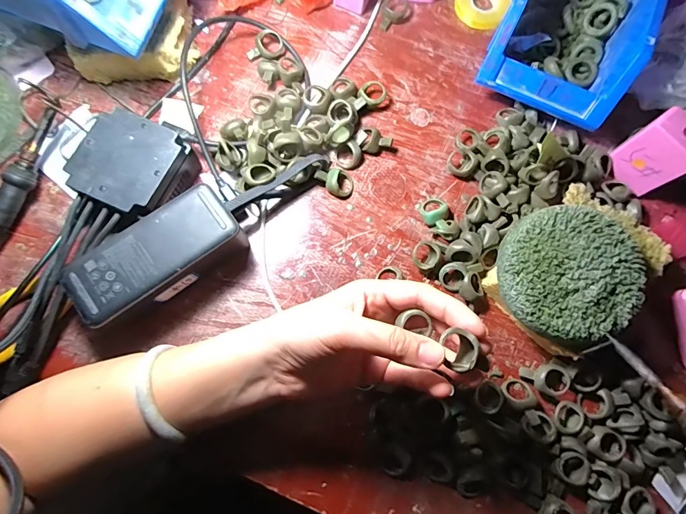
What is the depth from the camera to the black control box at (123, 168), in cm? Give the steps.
Edges: (98, 116), (179, 194)
Physical span parallel to the image plane ~ 9.6 cm
Span in the image = sqrt((179 - 98)**2 + (194 - 116)**2) = 112 px
Focal length ~ 380 px
Distance = focal length * physical span / span in the image = 380 * 9.6 / 112 = 32.6 cm
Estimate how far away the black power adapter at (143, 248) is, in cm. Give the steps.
Edges: (72, 303), (230, 211)
Physical span parallel to the image plane ~ 14.8 cm
Span in the image = sqrt((230 - 72)**2 + (303 - 211)**2) = 183 px
Distance = focal length * physical span / span in the image = 380 * 14.8 / 183 = 30.7 cm
